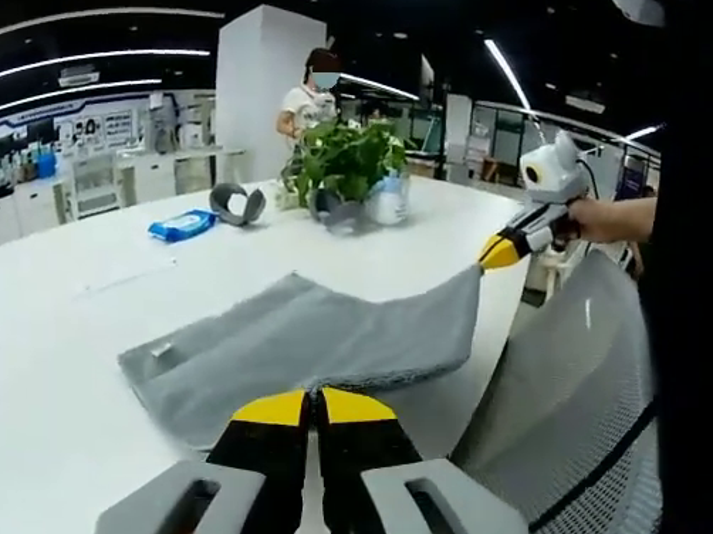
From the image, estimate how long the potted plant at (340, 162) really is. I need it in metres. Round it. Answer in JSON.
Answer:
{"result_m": 0.39}
